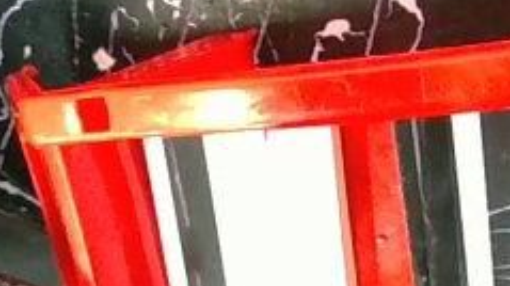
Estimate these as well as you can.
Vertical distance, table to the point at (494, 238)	19mm
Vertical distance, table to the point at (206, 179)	24mm
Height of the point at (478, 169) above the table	19mm
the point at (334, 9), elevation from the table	0mm
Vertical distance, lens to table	218mm
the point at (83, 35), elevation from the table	0mm
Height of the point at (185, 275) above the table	24mm
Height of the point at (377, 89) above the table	81mm
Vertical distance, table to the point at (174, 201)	26mm
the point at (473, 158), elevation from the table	19mm
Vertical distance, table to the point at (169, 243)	26mm
